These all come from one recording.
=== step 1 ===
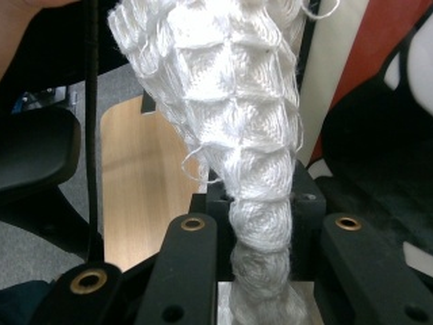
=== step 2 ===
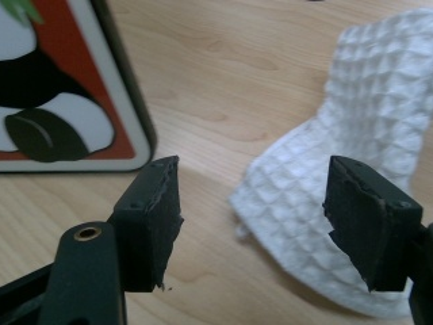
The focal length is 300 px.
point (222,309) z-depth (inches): 6.4
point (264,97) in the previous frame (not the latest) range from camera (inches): 2.9
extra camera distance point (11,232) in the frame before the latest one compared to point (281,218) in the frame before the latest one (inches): 42.5
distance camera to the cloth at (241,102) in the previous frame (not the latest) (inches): 2.9
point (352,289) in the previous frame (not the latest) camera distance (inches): 2.2
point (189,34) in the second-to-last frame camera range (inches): 2.8
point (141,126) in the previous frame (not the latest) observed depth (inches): 15.2
